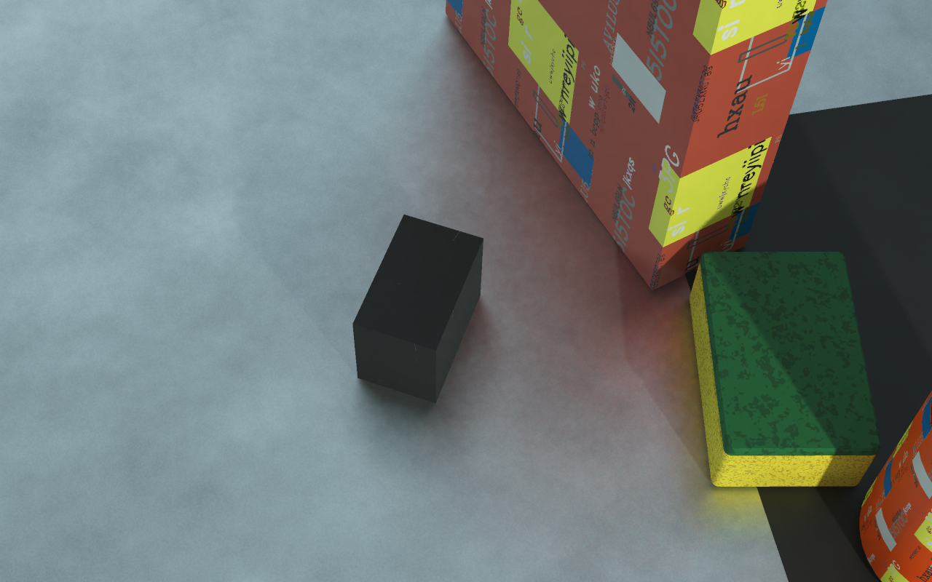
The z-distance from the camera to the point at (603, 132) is 63.2 centimetres.
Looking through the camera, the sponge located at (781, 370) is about 59.2 centimetres away.
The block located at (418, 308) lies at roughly 59.4 centimetres from the camera.
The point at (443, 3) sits 75.6 centimetres from the camera.
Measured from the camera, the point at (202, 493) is 59.6 centimetres away.
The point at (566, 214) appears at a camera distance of 68.1 centimetres.
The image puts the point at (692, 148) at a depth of 56.8 centimetres.
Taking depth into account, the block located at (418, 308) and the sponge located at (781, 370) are 15.8 centimetres apart.
